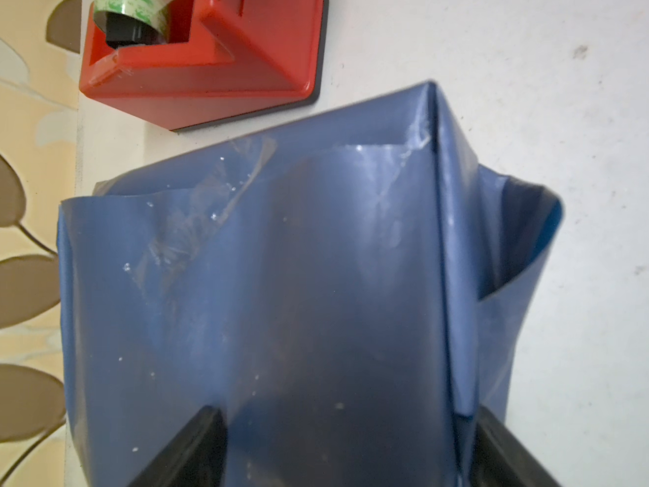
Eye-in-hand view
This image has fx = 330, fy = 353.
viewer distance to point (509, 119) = 12.4cm
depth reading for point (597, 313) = 10.3cm
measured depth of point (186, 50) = 17.7cm
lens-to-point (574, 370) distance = 10.6cm
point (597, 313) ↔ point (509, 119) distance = 7.2cm
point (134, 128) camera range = 32.5cm
